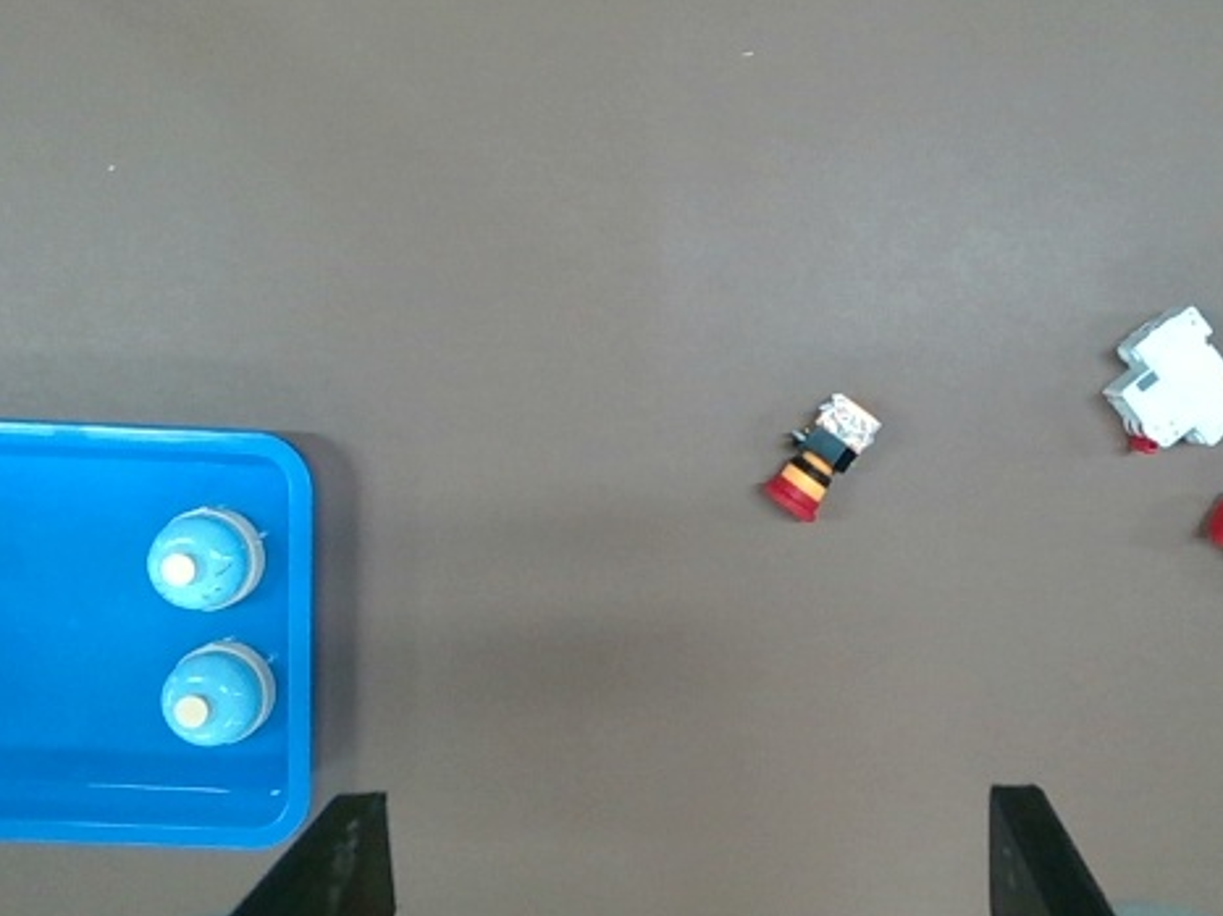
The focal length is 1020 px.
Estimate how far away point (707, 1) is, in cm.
62.3
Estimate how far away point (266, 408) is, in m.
0.643
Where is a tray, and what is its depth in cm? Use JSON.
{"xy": [48, 631], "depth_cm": 65.1}
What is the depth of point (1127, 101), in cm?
62.6
